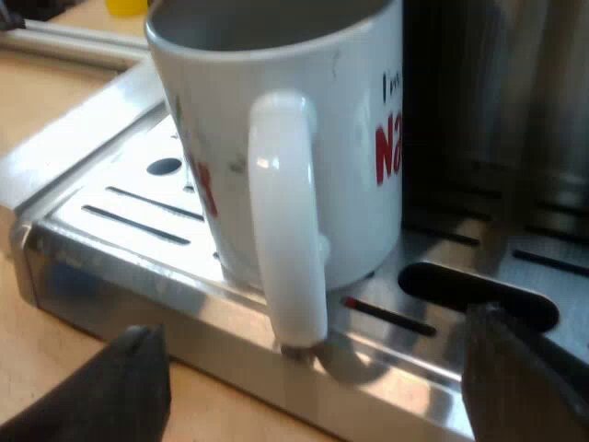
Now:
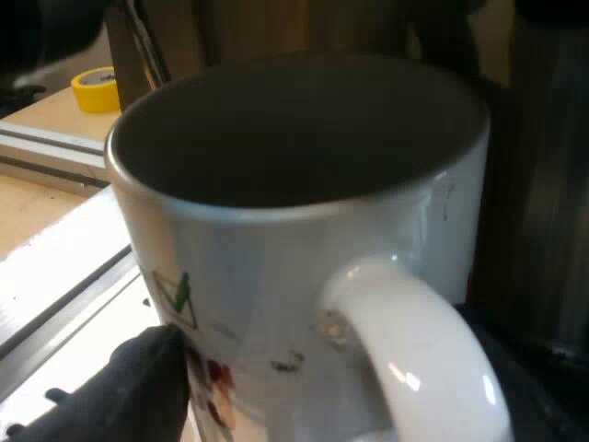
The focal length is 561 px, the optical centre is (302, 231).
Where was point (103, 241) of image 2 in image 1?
[138, 101]
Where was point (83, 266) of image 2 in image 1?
[124, 117]
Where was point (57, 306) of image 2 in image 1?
[108, 141]
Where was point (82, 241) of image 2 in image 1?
[122, 101]
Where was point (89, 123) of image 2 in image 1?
[119, 25]
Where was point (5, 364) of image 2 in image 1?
[76, 174]
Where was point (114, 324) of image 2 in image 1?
[149, 148]
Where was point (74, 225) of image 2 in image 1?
[115, 91]
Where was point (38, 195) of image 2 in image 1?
[82, 83]
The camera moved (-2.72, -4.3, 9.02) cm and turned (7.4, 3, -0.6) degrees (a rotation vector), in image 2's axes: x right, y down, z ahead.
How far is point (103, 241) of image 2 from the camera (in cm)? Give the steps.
Match in image 1: (138, 101)
Lens distortion: small
With the camera's turn undone = (138, 101) rotated by (-7.4, -3, 0.6) degrees = (110, 172)
Parallax in y = 172 − 241 = -69 px
Pixels from centre = 172 − 231 = -59 px
Depth = (focal length × move down − pixels from centre × move ahead) ÷ parallax = (561 × (-4.3) − (-59) × 9.02) ÷ (-69) = (-2412.3 − (-532.18)) ÷ (-69) = -1880.12 ÷ (-69) = 27.2 cm
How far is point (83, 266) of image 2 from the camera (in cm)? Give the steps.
Match in image 1: (124, 117)
Lens distortion: small
With the camera's turn undone = (124, 117) rotated by (-7.4, -3, 0.6) degrees = (95, 188)
Parallax in y = 188 − 266 = -78 px
Pixels from centre = 188 − 231 = -43 px
Depth = (focal length × move down − pixels from centre × move ahead) ÷ parallax = (561 × (-4.3) − (-43) × 9.02) ÷ (-78) = (-2412.3 − (-387.86)) ÷ (-78) = -2024.44 ÷ (-78) = 26.0 cm
